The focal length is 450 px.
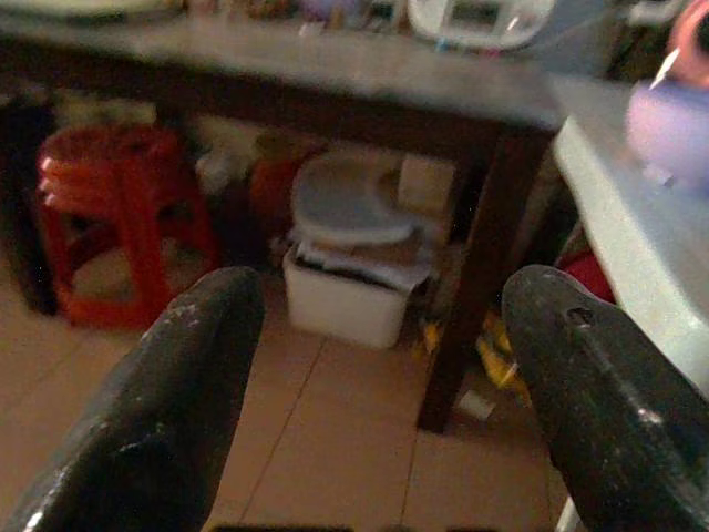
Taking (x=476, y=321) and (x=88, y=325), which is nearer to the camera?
(x=476, y=321)

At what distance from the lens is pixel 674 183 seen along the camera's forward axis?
0.36 meters

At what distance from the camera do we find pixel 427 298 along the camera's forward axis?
39.93 inches

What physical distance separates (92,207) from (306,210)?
438 mm

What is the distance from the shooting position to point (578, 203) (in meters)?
0.40

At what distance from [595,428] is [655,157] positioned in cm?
37.4

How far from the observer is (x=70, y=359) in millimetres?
974

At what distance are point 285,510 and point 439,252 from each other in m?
0.61

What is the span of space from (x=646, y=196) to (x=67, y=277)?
107.6cm

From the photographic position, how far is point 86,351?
0.99 m

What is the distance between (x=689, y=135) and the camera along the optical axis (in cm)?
32.9

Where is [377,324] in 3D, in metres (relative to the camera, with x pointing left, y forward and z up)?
(-0.048, 1.061, -0.143)

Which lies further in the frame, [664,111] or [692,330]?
[664,111]

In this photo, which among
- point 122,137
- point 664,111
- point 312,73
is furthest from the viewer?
point 122,137

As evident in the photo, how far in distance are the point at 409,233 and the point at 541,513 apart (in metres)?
0.61

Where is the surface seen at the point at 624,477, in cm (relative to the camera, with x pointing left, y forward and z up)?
(-3.6, 6.0, -2.9)

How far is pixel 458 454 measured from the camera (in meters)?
0.89

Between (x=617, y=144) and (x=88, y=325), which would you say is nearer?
(x=617, y=144)

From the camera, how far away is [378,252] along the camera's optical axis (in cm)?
99.8

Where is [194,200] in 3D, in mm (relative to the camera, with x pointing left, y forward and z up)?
(376, 1040, 147)

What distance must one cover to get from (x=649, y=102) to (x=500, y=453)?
2.480 ft

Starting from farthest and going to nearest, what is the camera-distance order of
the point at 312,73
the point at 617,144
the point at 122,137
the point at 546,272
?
the point at 122,137 → the point at 312,73 → the point at 617,144 → the point at 546,272

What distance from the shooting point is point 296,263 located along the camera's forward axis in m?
1.02
